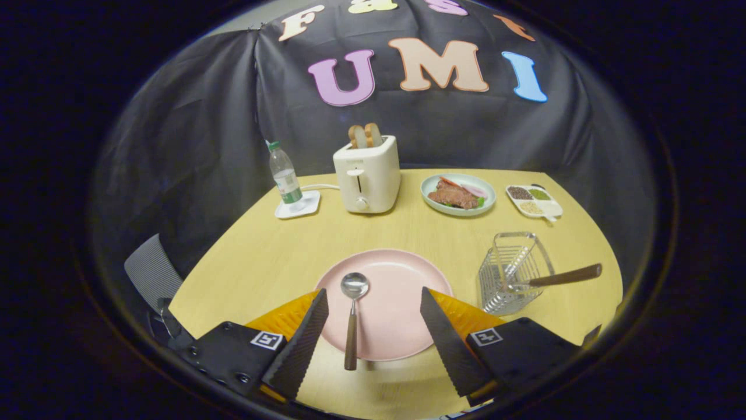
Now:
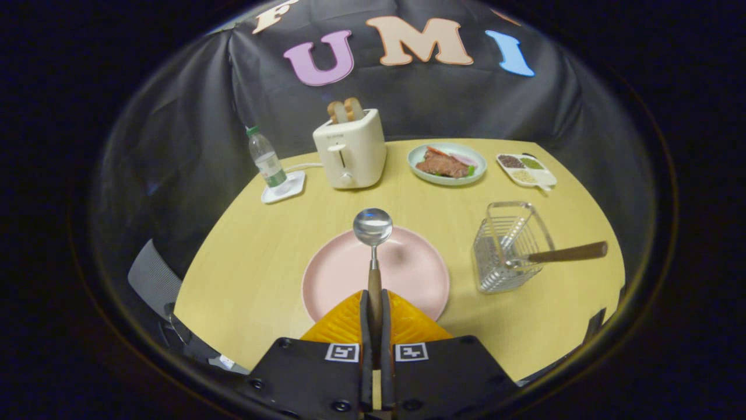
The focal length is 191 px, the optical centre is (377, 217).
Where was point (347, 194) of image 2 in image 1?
[361, 218]
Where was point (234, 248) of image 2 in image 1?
[242, 258]
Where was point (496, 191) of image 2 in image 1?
[504, 221]
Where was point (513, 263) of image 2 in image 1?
[515, 288]
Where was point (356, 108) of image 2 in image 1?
[375, 134]
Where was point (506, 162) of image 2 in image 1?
[515, 193]
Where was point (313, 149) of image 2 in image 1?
[331, 171]
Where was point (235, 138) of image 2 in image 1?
[254, 148]
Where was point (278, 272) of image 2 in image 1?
[285, 285]
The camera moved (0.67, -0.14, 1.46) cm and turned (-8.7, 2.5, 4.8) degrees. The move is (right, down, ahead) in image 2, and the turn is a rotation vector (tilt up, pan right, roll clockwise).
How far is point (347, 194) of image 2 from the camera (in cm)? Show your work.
In image 1: (361, 218)
Lens distortion: small
With the camera's turn undone = (361, 218) rotated by (8.7, -2.5, -4.8) degrees = (351, 190)
Shift in x = 351 - 347 = 4 px, too small to triangulate
Depth ≈ 45.5 cm
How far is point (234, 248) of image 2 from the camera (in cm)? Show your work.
In image 1: (242, 258)
Lens distortion: too large to triangulate
Depth ≈ 36.8 cm
